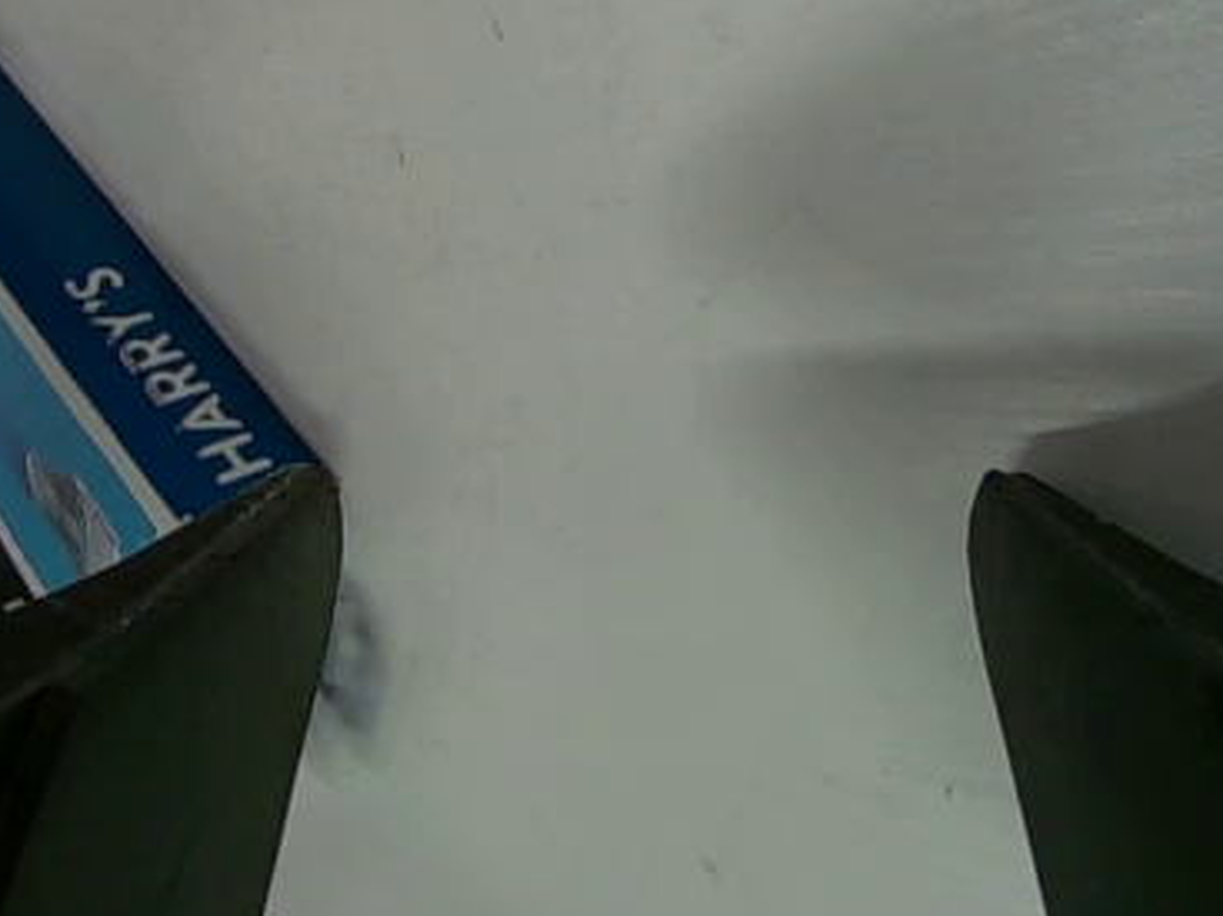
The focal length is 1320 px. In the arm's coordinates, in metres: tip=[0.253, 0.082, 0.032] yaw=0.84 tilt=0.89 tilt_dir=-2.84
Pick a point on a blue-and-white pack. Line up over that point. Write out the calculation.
Blue-and-white pack: pixel (98, 414)
Spot straight below the gripper: (803, 386)
Gap right in the image ~ -0.163 m
Gap up in the image ~ -0.063 m
Image right, in the arm's axes = (cos(yaw), sin(yaw)) = (cos(0.84), sin(0.84)) = (0.667, 0.745)
Image up, in the arm's axes = (-sin(yaw), cos(yaw)) = (-0.745, 0.667)
Move = gap right * image right + gap up * image up = -0.163 * (0.667, 0.745) + (-0.063) * (-0.745, 0.667) = (-0.062, -0.163) m
Goal = tip + move = (0.253, 0.082) + (-0.062, -0.163) = (0.191, -0.081) m
Distance to move = sqrt((-0.062)**2 + (-0.163)**2) = 0.174 m
Lined up before the move (within 0.02 m)? 0.174 >= 0.02, so no
